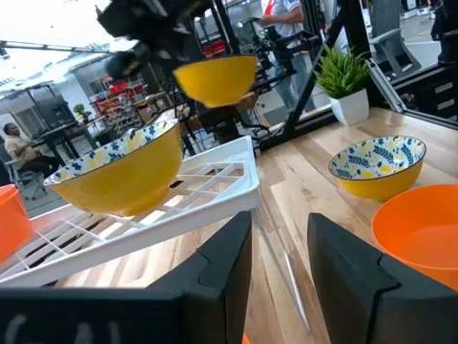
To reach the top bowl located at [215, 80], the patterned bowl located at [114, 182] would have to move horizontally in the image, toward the right.
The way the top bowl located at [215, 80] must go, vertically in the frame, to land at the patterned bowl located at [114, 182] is down.
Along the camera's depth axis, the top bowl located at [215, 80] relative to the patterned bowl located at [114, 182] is farther.
